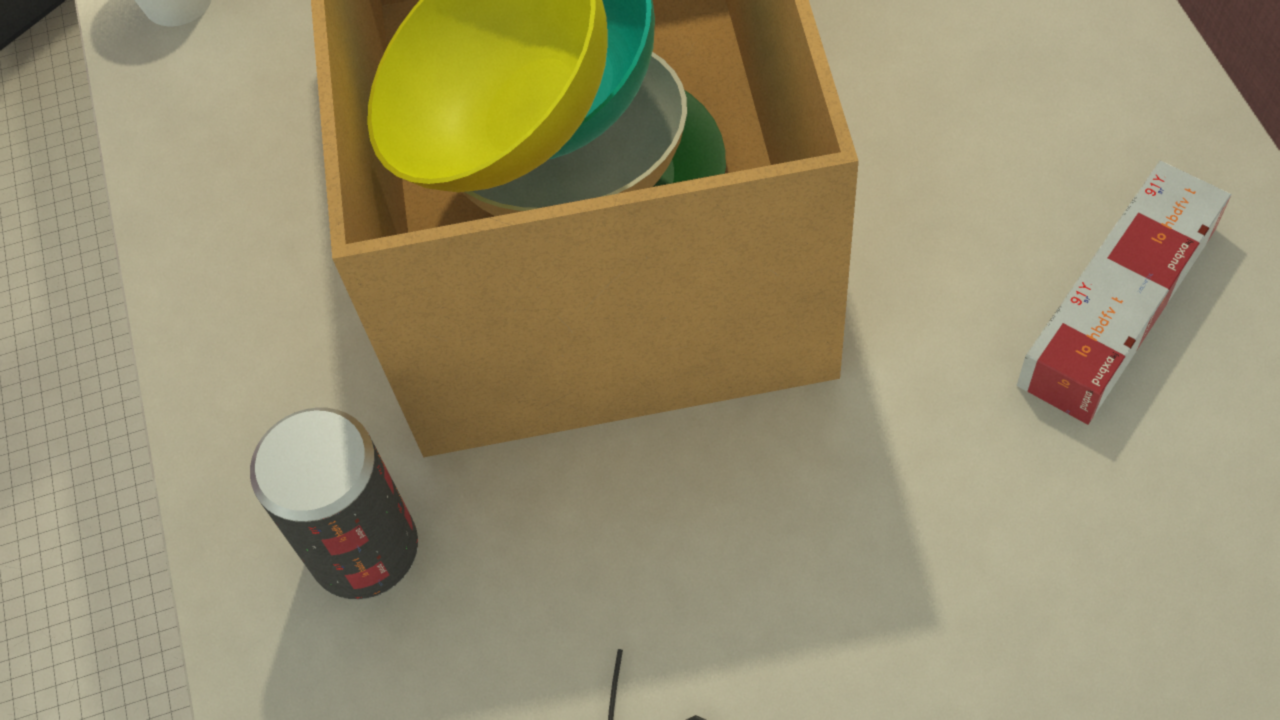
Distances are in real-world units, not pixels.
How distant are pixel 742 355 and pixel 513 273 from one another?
6.81 inches

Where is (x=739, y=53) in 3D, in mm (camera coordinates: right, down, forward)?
(70, -215, 1050)

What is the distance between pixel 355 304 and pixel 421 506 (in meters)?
0.181

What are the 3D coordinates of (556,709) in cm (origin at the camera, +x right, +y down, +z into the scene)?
(-4.6, 19.4, 83.0)

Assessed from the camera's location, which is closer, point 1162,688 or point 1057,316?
point 1162,688

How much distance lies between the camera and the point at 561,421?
905mm

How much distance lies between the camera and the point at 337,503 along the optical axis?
76.9 cm

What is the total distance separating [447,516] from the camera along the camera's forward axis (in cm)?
89.4

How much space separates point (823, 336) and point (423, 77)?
0.919 feet

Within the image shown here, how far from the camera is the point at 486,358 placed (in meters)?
0.828

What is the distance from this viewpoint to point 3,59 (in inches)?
86.44

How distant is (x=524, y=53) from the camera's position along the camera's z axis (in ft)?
2.881

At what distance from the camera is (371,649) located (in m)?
0.856

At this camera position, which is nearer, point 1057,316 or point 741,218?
point 741,218

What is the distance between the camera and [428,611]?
0.865 meters

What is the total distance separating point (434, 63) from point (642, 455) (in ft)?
0.867

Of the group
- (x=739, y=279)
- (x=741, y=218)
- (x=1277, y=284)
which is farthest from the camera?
(x=1277, y=284)
